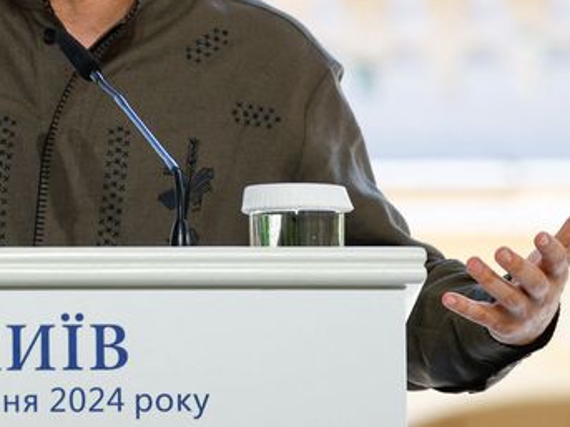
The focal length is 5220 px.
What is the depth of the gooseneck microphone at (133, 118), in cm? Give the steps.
Edge pixels: (61, 27), (188, 245)
Physical span across the line of sight ≈ 27.2 cm
Span in the image = √((188 − 61)² + (245 − 27)²) = 252 px
Distance = focal length × physical span ÷ span in the image = 5220 × 27.2 ÷ 252 = 563.4 cm
